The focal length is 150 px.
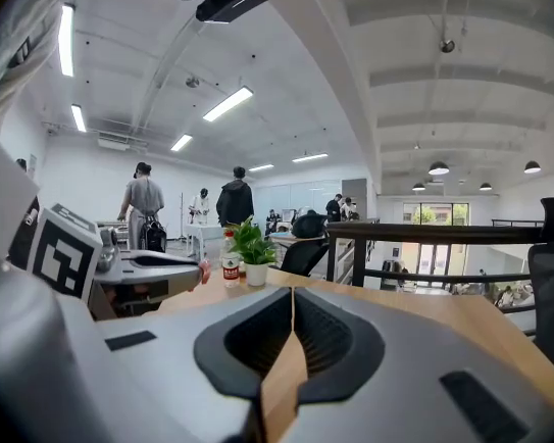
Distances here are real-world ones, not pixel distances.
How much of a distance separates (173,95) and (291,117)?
2.987 meters

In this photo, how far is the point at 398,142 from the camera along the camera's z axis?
12.551 ft

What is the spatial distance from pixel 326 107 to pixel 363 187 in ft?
9.693

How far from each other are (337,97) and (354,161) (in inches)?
180.41

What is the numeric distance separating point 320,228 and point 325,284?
460 mm

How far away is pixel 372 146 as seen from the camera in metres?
2.034

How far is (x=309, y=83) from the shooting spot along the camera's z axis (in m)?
2.393

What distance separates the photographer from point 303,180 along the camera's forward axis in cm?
594.8

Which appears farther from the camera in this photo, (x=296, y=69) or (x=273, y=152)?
(x=273, y=152)

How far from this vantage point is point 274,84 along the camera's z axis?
2498 mm

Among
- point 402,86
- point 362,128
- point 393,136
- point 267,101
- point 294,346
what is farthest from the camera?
point 393,136

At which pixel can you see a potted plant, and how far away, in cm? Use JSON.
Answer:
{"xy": [253, 252], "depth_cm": 60.3}

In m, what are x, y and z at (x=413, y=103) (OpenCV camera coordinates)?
(3.103, -2.710, 2.175)

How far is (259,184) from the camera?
6942mm

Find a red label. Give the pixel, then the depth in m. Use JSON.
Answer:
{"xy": [230, 266], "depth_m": 0.589}

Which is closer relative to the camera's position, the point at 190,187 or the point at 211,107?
the point at 211,107

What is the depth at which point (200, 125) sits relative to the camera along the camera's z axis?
12.941ft

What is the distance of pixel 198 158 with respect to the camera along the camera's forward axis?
5.342 meters

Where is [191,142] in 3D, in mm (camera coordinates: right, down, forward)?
(-3189, -2830, 4929)
